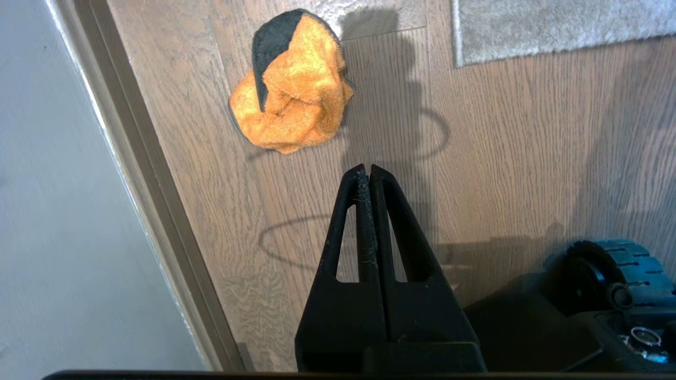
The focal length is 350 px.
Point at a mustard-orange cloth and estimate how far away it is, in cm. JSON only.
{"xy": [310, 91], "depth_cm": 38.3}
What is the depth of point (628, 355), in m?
0.313
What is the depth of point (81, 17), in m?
0.369
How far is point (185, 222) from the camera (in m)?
0.515
